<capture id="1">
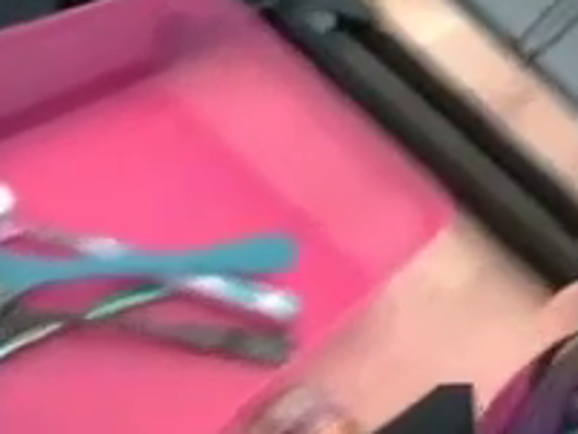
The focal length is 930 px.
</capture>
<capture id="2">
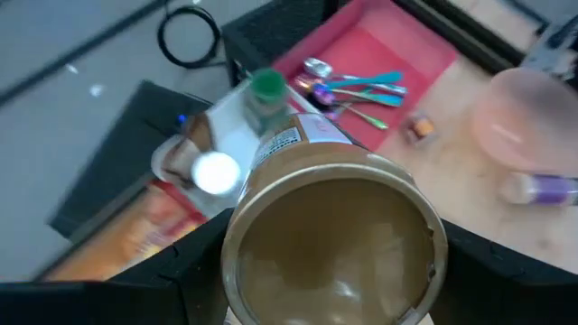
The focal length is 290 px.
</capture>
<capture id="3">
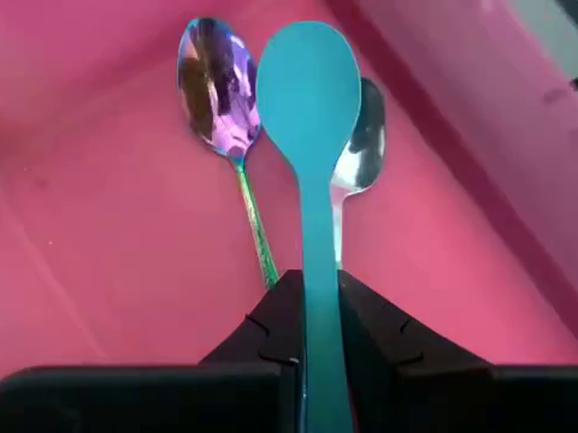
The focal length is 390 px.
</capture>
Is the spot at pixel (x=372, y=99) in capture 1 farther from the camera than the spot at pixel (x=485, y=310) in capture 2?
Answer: yep
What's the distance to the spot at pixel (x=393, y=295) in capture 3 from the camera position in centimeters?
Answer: 16.6 cm
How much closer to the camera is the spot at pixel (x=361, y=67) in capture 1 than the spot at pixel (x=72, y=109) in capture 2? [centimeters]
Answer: 67.9 cm
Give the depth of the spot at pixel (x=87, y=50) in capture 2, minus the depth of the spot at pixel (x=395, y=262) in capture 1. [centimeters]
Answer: 89.7 cm
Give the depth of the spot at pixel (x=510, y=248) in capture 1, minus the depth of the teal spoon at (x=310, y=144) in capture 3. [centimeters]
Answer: 45.1 cm
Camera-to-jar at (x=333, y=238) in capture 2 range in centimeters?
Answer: 8.4 cm
